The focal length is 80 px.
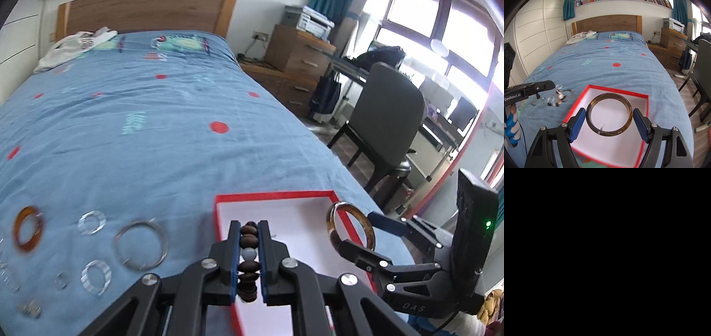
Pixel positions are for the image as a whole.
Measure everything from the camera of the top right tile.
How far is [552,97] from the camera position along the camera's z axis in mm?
286

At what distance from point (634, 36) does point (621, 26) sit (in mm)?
496

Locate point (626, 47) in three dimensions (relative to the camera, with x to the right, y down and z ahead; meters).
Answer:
(0.169, -0.415, 0.716)

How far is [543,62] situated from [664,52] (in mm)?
1900

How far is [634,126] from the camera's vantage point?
19.1 cm

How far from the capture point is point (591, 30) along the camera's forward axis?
1381 millimetres

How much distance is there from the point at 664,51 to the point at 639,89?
1.401 metres

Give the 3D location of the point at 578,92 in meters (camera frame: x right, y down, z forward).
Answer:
(-0.122, 0.015, 0.301)

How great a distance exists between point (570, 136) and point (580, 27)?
204.1cm

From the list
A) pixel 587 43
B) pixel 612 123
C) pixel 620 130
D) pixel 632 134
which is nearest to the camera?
pixel 620 130

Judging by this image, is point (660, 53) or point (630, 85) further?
point (660, 53)

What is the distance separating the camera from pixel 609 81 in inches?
13.12

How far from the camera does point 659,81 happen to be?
310mm

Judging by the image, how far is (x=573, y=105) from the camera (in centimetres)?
25.6

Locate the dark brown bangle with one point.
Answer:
(609,134)

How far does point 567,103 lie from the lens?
0.853ft

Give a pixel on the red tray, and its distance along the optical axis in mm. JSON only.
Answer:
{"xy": [618, 89], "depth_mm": 244}

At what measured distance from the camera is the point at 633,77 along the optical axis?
0.336 m

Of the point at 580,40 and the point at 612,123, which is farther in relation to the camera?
the point at 580,40
